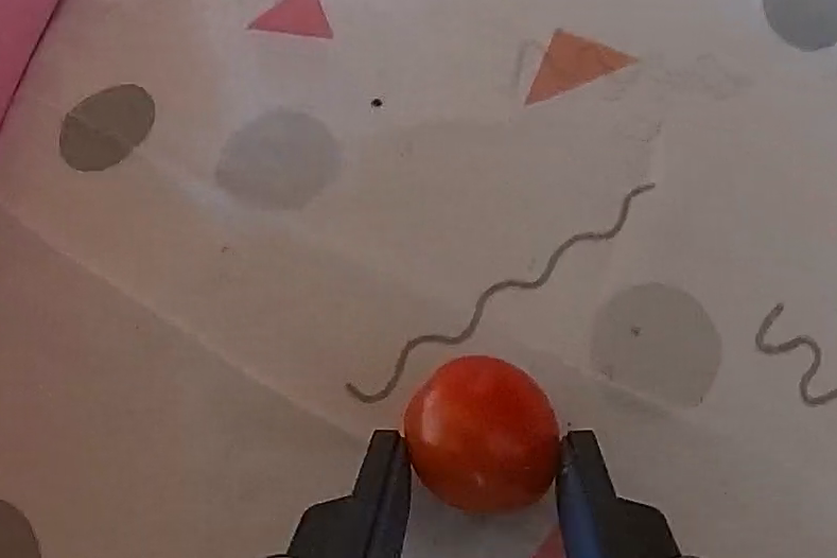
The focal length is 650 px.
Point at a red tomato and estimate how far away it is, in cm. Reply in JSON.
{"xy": [481, 432], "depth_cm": 11.3}
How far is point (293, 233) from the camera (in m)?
0.151
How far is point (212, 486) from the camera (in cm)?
12.6
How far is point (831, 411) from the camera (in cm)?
13.7
